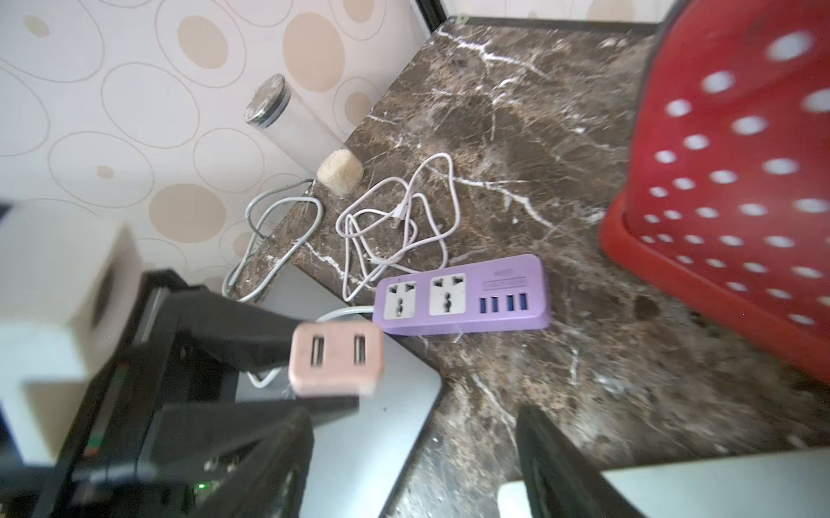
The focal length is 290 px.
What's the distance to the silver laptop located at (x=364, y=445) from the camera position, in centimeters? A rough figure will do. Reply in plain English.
The silver laptop located at (x=364, y=445) lies at roughly 26 cm from the camera.
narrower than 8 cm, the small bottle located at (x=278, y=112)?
yes
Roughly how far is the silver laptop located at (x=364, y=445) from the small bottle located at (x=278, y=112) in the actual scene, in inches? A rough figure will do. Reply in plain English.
The silver laptop located at (x=364, y=445) and the small bottle located at (x=278, y=112) sit about 14 in from each other.
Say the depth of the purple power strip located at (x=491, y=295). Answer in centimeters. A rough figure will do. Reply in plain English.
Looking through the camera, the purple power strip located at (x=491, y=295) is about 23 cm away.
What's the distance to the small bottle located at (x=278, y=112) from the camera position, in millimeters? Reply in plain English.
In camera coordinates, the small bottle located at (x=278, y=112) has a depth of 340 mm.
